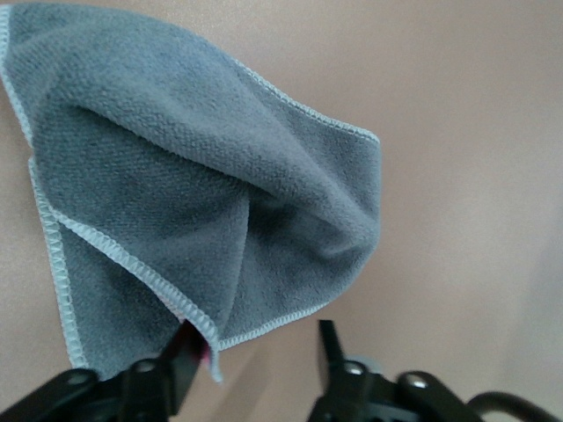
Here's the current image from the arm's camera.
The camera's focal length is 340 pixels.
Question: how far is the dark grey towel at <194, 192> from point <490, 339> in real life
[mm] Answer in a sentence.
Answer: In the real scene, point <490, 339> and the dark grey towel at <194, 192> are separated by 282 millimetres, point to point.

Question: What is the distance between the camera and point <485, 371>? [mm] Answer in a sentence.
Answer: From where the picture was taken, point <485, 371> is about 283 millimetres away.

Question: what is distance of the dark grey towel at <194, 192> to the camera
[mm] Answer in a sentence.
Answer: The dark grey towel at <194, 192> appears at a camera distance of 142 millimetres.

